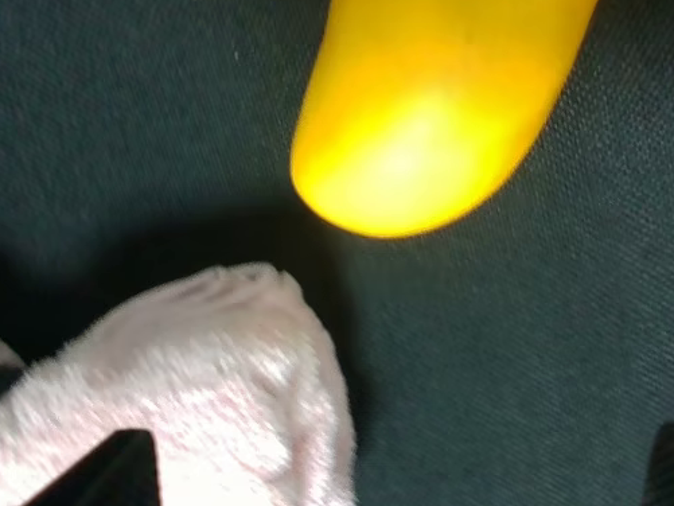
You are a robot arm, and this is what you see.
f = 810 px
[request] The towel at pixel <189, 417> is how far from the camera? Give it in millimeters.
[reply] Its depth is about 204 mm.
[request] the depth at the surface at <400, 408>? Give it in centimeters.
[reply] The surface at <400, 408> sits about 26.5 cm away.
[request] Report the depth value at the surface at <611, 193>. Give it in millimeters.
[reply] It's about 233 mm away.
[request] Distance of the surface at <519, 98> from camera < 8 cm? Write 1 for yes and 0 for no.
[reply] 0
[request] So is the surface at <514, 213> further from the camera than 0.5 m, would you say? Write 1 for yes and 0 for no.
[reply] 0
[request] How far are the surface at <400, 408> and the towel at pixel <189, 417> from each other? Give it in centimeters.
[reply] Around 8.5 cm, point to point.
